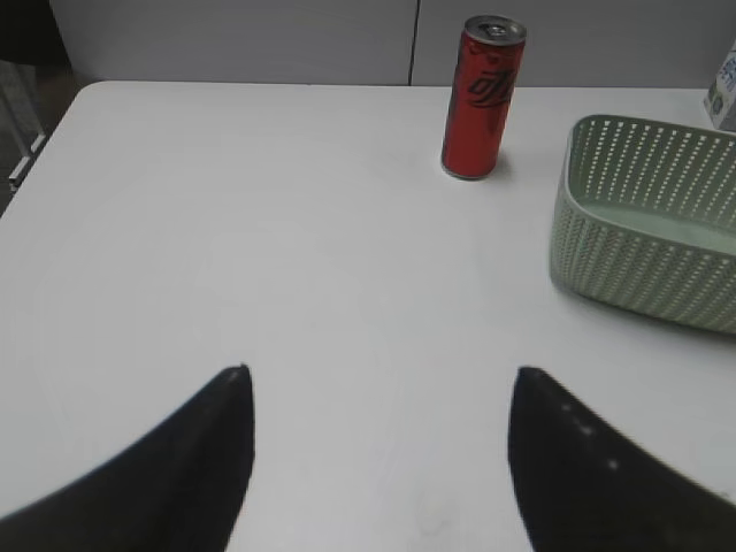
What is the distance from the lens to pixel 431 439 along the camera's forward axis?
346mm

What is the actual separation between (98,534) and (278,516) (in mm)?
268

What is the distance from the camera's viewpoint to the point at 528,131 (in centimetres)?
60.6

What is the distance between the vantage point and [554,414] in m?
0.095

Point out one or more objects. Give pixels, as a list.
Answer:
- basket (644,230)

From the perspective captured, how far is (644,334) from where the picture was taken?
414 mm

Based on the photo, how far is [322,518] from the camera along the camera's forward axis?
1.011 ft

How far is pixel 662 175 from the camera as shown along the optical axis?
0.495 m

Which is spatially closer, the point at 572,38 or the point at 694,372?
the point at 694,372

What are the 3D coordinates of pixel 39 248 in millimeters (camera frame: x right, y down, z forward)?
(-259, -9, 445)

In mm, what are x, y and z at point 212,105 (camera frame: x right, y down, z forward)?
(-171, -167, 610)

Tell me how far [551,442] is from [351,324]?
12.44 inches

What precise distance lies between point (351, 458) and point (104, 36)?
52.6cm

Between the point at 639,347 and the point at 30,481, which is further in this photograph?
the point at 639,347

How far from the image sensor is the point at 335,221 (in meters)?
0.491

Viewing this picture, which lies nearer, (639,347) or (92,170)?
(639,347)

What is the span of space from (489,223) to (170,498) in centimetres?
44.9

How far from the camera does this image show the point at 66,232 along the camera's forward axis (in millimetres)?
460
